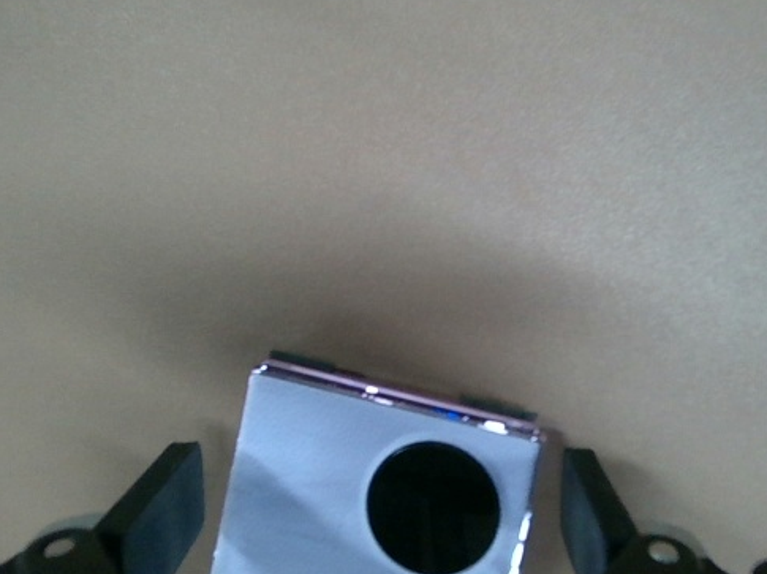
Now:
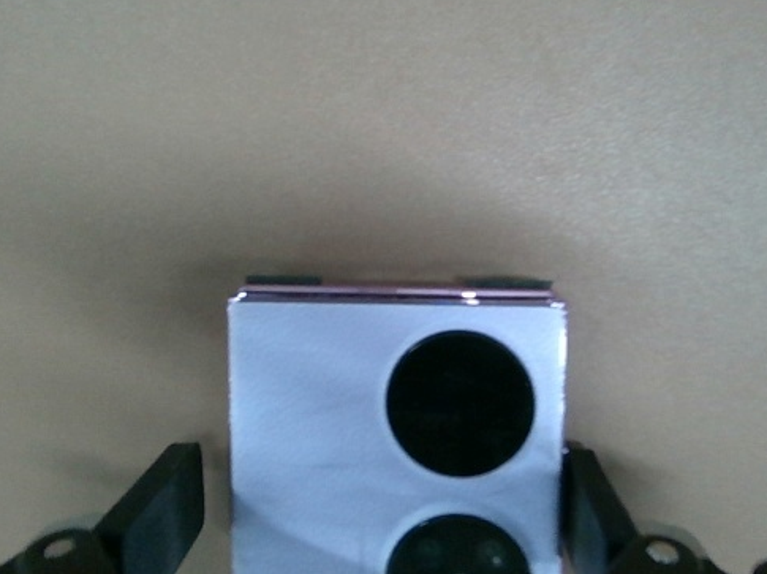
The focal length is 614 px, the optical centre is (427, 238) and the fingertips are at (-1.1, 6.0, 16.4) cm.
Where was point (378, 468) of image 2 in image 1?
[349, 549]
